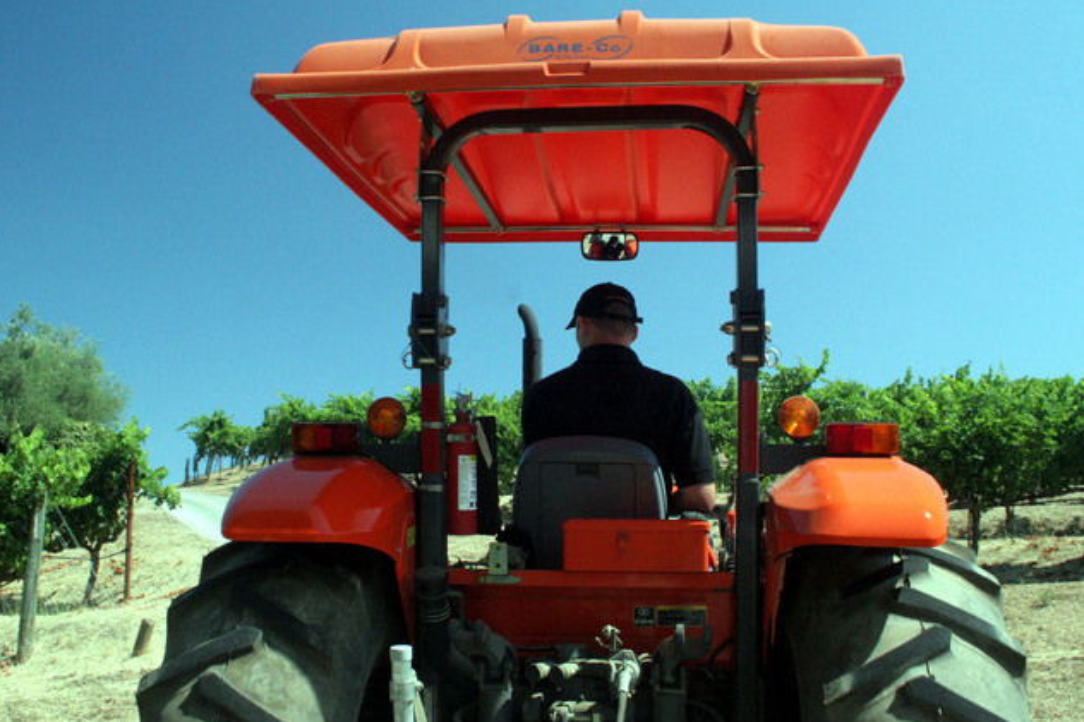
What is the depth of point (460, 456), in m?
2.633
